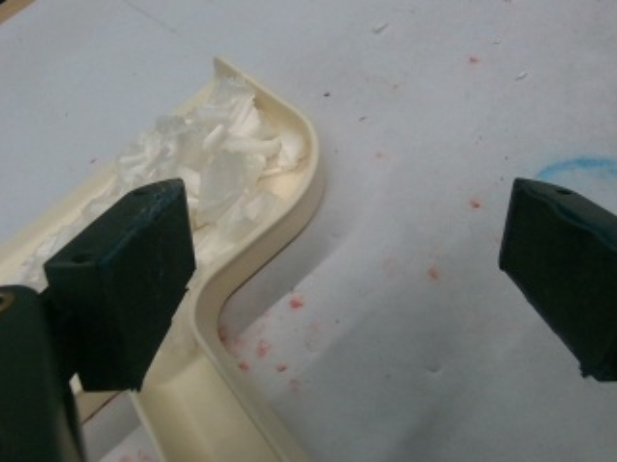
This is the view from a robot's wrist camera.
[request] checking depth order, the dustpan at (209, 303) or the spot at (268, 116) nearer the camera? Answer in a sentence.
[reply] Comparing the dustpan at (209, 303) and the spot at (268, 116), the smaller distance from the camera belongs to the dustpan at (209, 303).
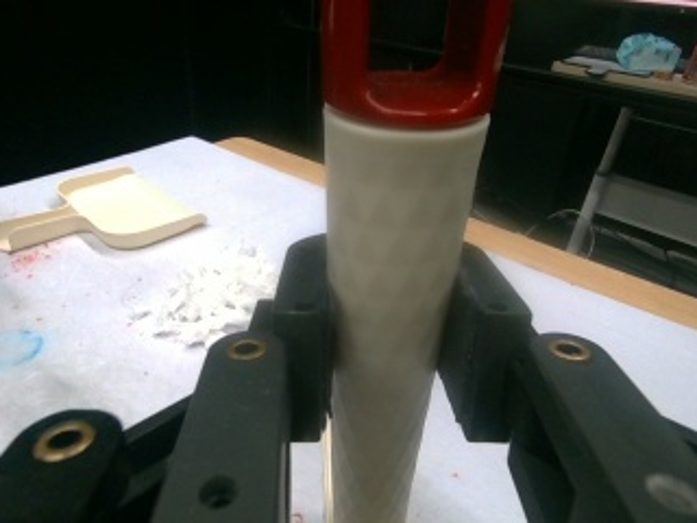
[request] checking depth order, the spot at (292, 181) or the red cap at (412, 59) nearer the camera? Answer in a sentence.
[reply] Comparing the spot at (292, 181) and the red cap at (412, 59), the smaller distance from the camera belongs to the spot at (292, 181).
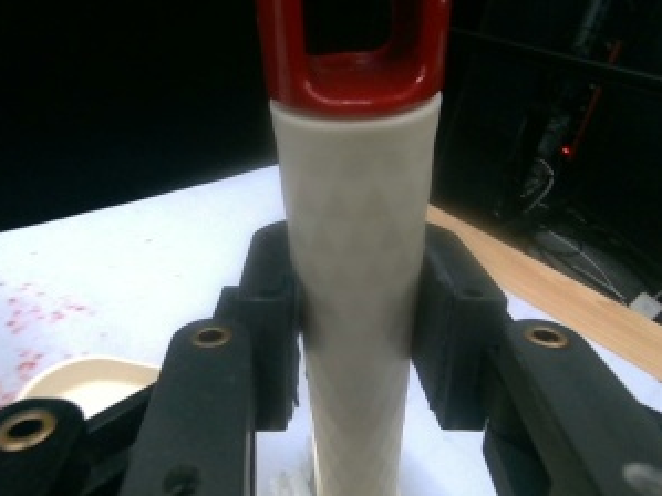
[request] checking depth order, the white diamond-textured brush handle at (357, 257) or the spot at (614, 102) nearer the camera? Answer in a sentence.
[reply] Comparing the white diamond-textured brush handle at (357, 257) and the spot at (614, 102), the smaller distance from the camera belongs to the white diamond-textured brush handle at (357, 257).
